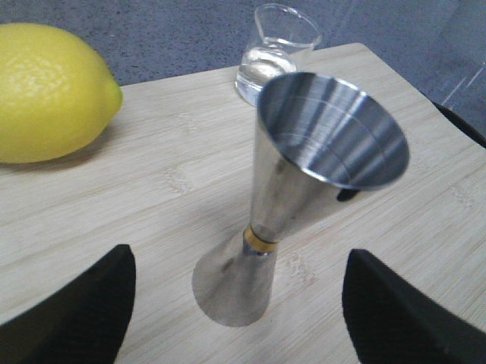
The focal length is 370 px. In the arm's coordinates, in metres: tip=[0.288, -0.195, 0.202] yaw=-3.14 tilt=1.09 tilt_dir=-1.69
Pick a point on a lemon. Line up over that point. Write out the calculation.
Lemon: at (61, 92)
Going straight down, the gripper lands at: (199, 339)
Offset right in the image ≈ -0.079 m
Offset up in the image ≈ 0.081 m
Image right, in the arm's axes = (cos(yaw), sin(yaw)) = (cos(-3.14), sin(-3.14)) = (-1.000, -0.002)
Image up, in the arm's axes = (-sin(yaw), cos(yaw)) = (0.002, -1.000)
Move = offset right × image right + offset up × image up = -0.079 × (-1.000, -0.002) + 0.081 × (0.002, -1.000) = (0.079, -0.081) m
Target = tip + move = (0.288, -0.195) + (0.079, -0.081) = (0.367, -0.276) m
Length of the move = √(0.079² + (-0.081)²) = 0.113 m
Lined up to begin with (within 0.02 m)? 0.113 ≥ 0.02, so no
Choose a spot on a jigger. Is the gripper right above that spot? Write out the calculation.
Jigger: at (329, 147)
Going straight down, the gripper lands at: (199, 339)
Offset right in the image ≈ 0.027 m
Offset up in the image ≈ 0.043 m
Image right, in the arm's axes = (cos(yaw), sin(yaw)) = (cos(-3.14), sin(-3.14)) = (-1.000, -0.002)
Image up, in the arm's axes = (-sin(yaw), cos(yaw)) = (0.002, -1.000)
Move = offset right × image right + offset up × image up = 0.027 × (-1.000, -0.002) + 0.043 × (0.002, -1.000) = (-0.027, -0.043) m
Target = tip + move = (0.288, -0.195) + (-0.027, -0.043) = (0.261, -0.238) m
Length of the move = √((-0.027)² + (-0.043)²) = 0.051 m
Lined up (within 0.02 m)? 0.051 ≥ 0.02, so no
